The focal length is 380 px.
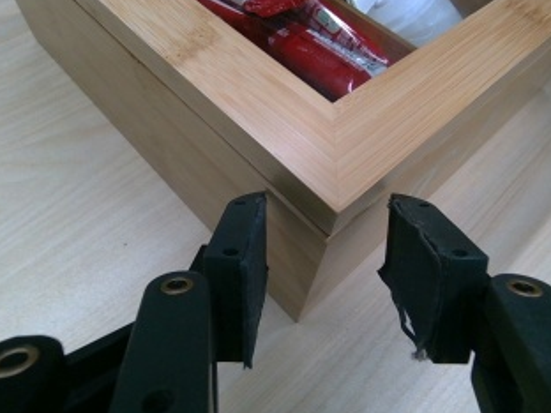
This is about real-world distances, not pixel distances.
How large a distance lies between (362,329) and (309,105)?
0.098m

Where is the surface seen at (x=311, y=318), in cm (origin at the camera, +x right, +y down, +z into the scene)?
(1.5, 4.6, 15.7)

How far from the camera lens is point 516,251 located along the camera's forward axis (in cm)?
17.7

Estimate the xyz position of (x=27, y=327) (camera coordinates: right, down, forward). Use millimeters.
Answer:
(-95, 46, 151)

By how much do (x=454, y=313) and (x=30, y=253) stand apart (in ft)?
0.549

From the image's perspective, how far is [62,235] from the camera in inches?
6.76

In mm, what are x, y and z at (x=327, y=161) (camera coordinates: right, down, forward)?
(13, -11, 93)

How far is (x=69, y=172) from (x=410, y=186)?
15.9cm

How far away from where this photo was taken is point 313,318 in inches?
6.17

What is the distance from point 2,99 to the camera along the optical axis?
8.36 inches

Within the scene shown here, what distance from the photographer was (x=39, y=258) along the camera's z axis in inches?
6.53

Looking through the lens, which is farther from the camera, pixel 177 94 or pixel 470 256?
pixel 177 94

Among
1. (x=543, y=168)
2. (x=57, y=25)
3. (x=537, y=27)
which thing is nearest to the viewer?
(x=537, y=27)

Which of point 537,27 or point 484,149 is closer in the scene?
point 537,27

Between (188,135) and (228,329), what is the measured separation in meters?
0.060

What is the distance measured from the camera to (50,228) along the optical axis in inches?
6.82

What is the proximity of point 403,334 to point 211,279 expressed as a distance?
110 mm

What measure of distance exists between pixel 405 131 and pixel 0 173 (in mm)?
186

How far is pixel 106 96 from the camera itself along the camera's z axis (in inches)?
7.17

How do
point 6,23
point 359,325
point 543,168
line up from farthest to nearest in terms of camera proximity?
point 6,23 → point 543,168 → point 359,325

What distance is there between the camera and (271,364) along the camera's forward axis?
14.7 cm

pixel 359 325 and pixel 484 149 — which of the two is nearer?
pixel 359 325

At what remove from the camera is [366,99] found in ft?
0.338
